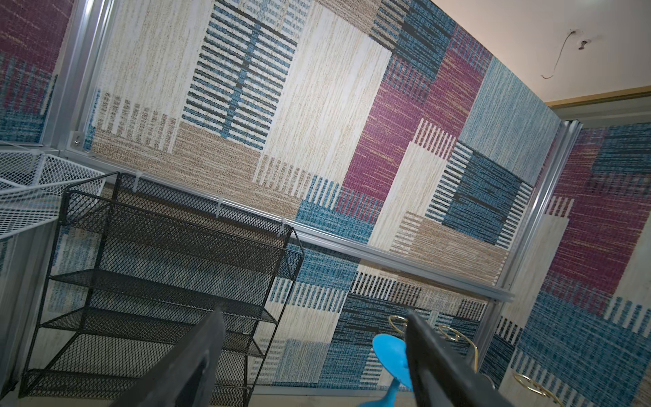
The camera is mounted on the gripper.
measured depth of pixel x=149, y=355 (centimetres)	44.4
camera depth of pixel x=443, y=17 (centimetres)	53.7
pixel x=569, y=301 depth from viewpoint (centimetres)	66.3
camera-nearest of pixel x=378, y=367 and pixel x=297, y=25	pixel x=297, y=25
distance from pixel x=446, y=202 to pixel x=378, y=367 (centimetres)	51.8
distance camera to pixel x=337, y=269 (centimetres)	59.9
